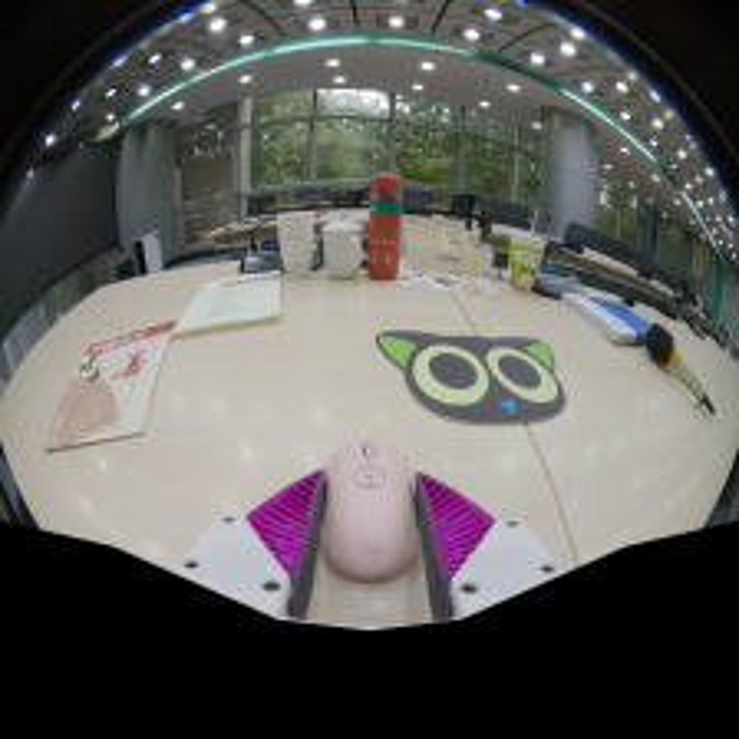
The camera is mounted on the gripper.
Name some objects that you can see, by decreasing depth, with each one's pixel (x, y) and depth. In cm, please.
- beige storage box: [430, 245]; 65.8 cm
- white paper booklet: [410, 278]; 59.0 cm
- white paper cup: [295, 252]; 53.0 cm
- white ceramic mug: [341, 239]; 51.4 cm
- green snack container: [526, 258]; 51.1 cm
- white paper cup: [288, 225]; 49.4 cm
- red bottle: [384, 189]; 46.8 cm
- white paper booklet: [252, 298]; 46.0 cm
- cat face mouse pad: [456, 377]; 30.6 cm

